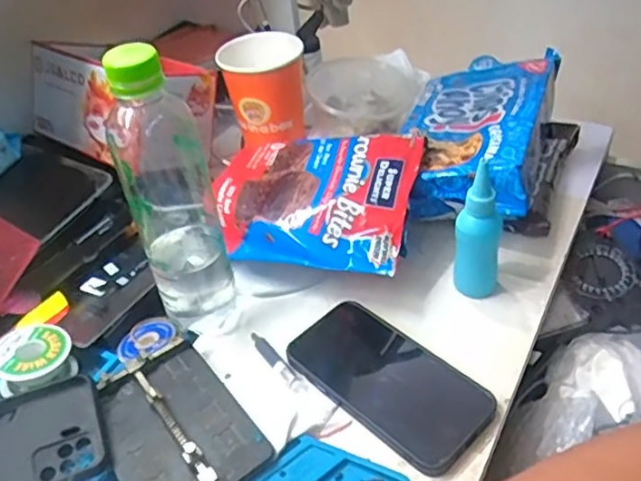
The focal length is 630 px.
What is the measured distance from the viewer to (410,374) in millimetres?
451

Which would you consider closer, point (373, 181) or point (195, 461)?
point (195, 461)

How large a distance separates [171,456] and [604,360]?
34.4 cm

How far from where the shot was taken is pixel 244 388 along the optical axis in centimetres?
46.5

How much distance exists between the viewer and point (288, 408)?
1.445 ft

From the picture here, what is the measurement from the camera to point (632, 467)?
1.009 feet

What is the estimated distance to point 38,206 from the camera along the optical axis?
2.218ft

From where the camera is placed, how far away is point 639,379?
0.509 metres

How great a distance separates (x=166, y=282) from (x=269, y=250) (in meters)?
0.104

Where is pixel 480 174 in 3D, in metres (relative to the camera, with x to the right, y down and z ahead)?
(0.117, -0.048, 0.454)

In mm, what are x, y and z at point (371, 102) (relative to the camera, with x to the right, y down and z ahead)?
(56, -151, 683)

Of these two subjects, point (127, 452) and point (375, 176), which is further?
point (375, 176)

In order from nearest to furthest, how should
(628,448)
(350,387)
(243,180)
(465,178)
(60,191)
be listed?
1. (628,448)
2. (350,387)
3. (465,178)
4. (243,180)
5. (60,191)

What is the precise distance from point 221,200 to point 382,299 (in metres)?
0.172

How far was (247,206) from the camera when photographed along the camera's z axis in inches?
22.02

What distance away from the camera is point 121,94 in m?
0.387

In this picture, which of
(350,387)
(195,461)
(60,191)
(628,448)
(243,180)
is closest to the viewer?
(628,448)

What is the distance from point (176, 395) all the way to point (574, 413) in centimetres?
29.8

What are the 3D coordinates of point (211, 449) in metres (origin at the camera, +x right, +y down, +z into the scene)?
(-0.071, 0.137, 0.414)

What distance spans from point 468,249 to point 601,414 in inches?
6.59

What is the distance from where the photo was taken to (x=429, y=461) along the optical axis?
1.297ft

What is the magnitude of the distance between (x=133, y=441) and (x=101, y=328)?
120 millimetres

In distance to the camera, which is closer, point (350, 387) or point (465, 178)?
point (350, 387)
